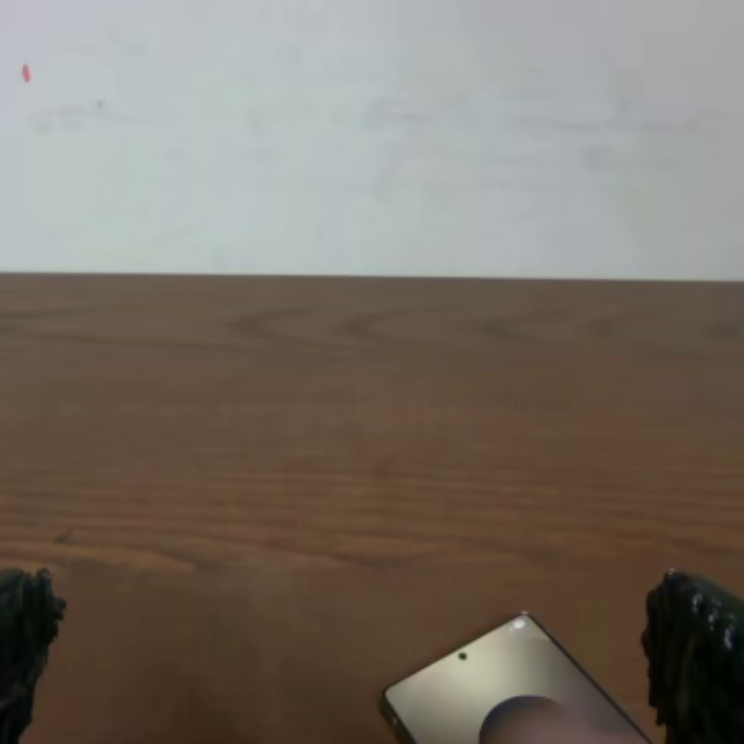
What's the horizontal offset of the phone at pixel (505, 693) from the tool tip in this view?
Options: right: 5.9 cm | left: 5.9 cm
right: 5.9 cm
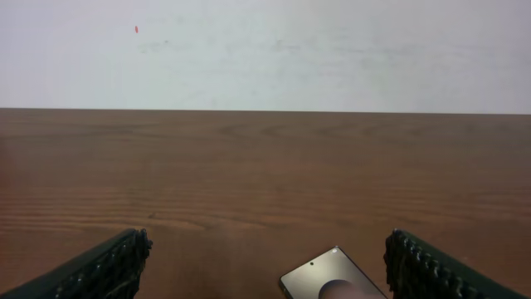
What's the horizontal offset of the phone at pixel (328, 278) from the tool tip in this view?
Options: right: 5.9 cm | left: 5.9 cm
right: 5.9 cm
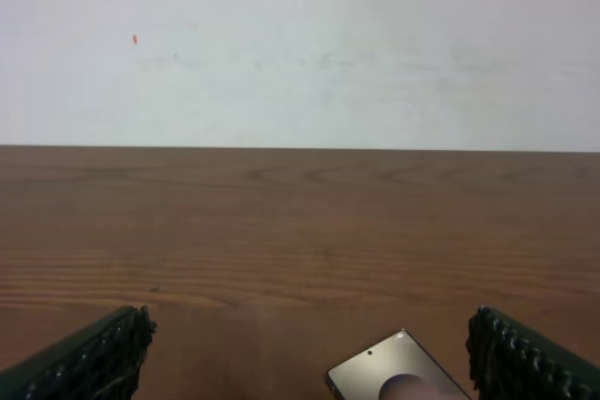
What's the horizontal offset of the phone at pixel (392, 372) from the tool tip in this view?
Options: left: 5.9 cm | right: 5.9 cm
right: 5.9 cm
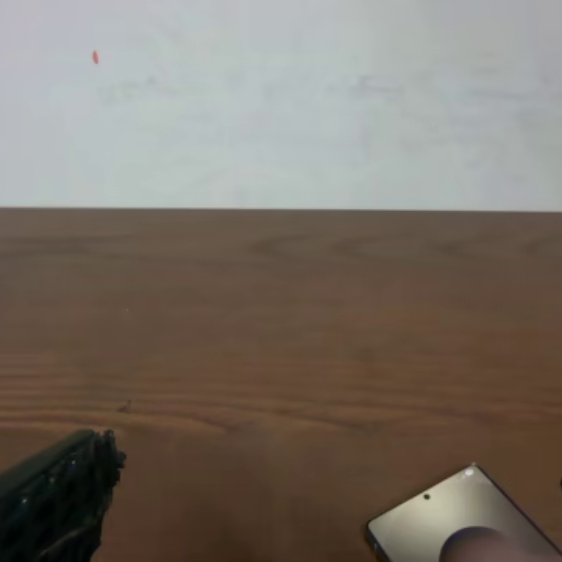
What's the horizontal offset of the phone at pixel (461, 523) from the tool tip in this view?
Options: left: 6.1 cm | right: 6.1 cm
right: 6.1 cm
